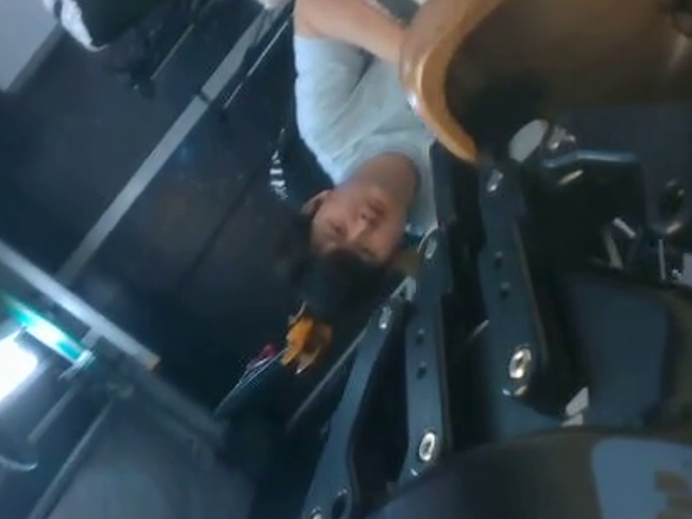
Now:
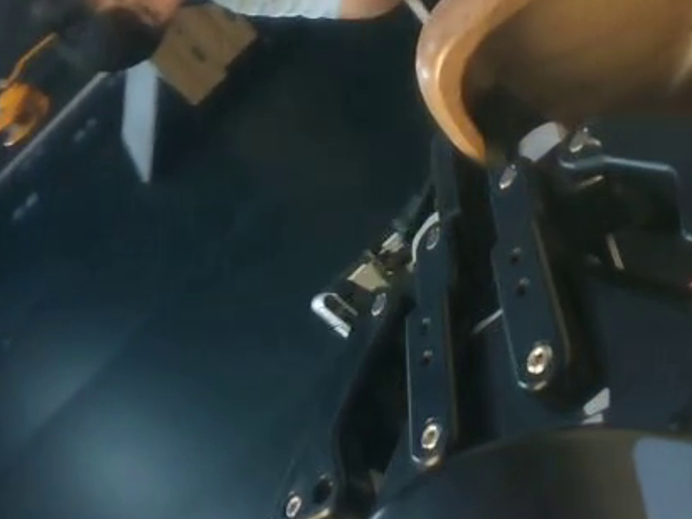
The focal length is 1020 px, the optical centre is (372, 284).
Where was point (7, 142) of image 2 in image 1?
[297, 370]
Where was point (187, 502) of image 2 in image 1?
out of view
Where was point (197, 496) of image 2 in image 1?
out of view
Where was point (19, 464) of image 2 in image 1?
out of view
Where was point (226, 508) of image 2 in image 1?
out of view
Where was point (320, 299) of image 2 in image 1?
hidden
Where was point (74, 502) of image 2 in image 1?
out of view
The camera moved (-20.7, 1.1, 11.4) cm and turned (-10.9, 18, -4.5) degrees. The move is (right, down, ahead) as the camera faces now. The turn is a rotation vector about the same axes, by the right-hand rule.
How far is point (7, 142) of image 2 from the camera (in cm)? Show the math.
Same point in image 1: (297, 370)
Lens distortion: small
With the camera's turn undone = (297, 370) rotated by (10.9, -18, 4.5) degrees = (-45, 153)
Shift in x = -45 - 7 = -52 px
Pixels from centre = -45 - 372 = -417 px
Depth = (focal length * move right - pixels from centre * move ahead) / shift = (1020 * (-20.7) - (-417) * 11.4) / (-52) = (-21114 - (-4753.8)) / (-52) = -16360.2 / (-52) = 314.6 cm
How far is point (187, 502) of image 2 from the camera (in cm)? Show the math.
Same point in image 1: out of view, so can't triangulate
Depth ≈ 220.5 cm
